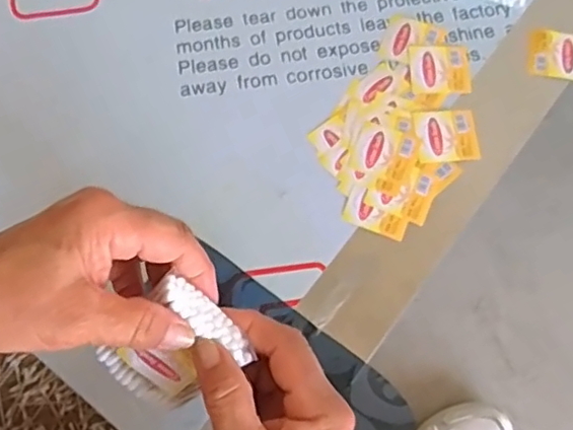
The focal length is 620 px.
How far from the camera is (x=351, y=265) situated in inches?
16.24

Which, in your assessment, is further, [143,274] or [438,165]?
[438,165]

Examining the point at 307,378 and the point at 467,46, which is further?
the point at 467,46

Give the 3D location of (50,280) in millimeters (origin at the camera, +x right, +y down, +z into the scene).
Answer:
(-98, 27, 254)

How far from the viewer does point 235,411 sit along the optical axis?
0.901 ft

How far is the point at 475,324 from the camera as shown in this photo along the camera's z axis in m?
0.847

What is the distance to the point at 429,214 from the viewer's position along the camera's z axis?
42.3 centimetres

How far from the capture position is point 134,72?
18.29 inches

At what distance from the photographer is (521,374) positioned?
0.833m

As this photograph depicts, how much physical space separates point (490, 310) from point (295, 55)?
1.758 ft

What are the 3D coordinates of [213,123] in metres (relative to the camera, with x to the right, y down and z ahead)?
(-0.053, -0.066, 0.447)

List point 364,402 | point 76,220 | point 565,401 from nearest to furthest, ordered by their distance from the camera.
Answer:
1. point 76,220
2. point 364,402
3. point 565,401

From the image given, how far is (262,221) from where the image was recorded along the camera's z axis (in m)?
0.423

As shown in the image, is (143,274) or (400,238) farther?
(400,238)

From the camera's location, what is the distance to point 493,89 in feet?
1.491

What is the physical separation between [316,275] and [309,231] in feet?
0.100

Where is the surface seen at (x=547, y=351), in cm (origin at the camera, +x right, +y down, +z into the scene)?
(35.0, 18.3, 83.8)

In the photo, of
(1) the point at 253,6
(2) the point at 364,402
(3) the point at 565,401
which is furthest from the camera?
(3) the point at 565,401

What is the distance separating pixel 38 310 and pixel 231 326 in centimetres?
9.3

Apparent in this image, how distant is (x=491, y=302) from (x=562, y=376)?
5.12 inches

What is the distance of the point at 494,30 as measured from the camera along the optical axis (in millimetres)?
472

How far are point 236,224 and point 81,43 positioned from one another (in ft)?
0.638

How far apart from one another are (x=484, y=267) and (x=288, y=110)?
1.710 ft
